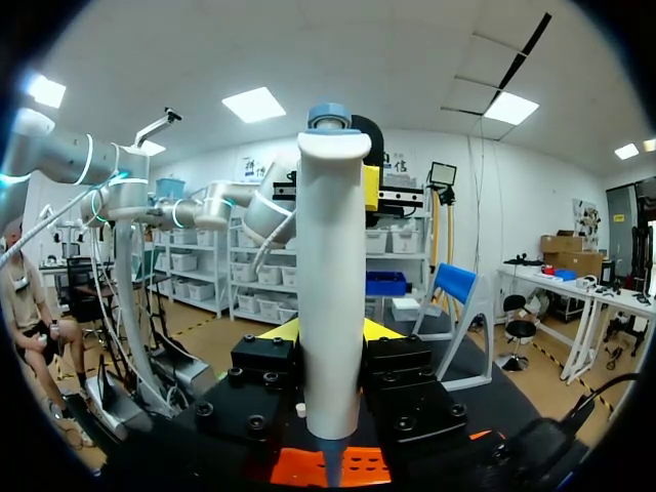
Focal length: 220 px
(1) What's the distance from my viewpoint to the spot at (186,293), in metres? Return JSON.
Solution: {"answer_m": 2.76}
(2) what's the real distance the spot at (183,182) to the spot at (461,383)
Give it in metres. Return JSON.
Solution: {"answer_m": 4.22}
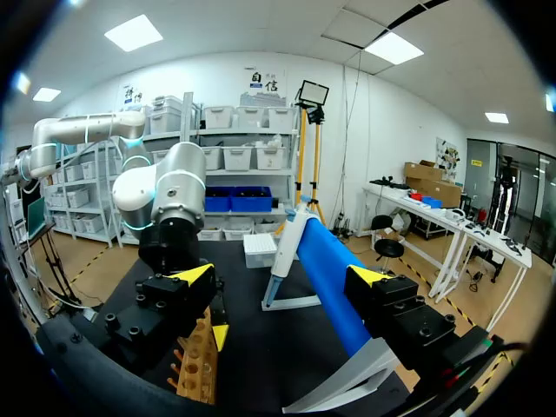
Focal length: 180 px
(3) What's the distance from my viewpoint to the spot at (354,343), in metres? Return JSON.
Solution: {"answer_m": 0.11}
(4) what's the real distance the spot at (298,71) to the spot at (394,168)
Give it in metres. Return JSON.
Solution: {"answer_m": 2.20}
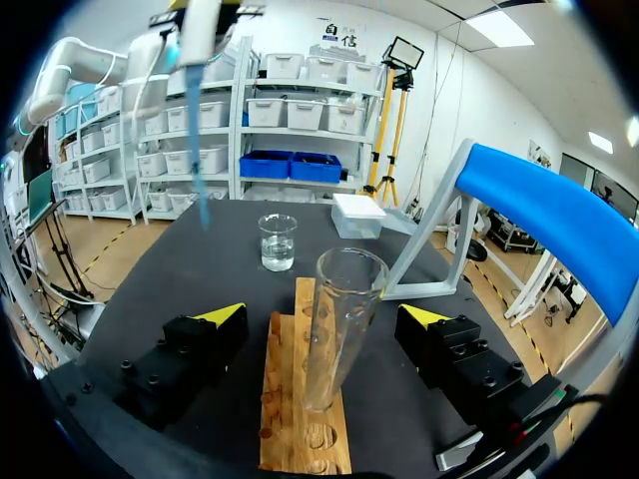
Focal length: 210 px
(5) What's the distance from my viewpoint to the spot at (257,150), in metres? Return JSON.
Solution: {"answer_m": 2.03}
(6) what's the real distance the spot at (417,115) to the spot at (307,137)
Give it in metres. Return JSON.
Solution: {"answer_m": 1.30}
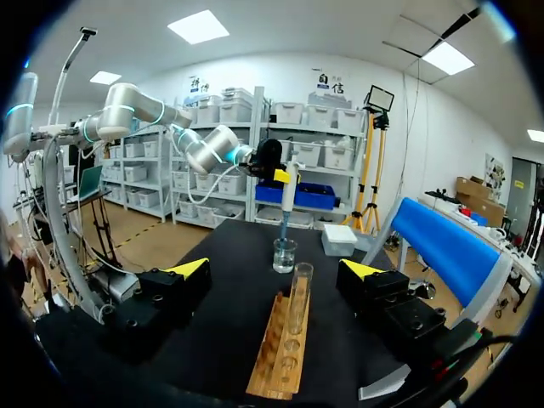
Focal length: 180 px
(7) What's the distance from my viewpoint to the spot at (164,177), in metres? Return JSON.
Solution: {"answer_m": 2.54}
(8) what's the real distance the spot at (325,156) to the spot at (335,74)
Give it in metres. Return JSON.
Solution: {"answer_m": 1.36}
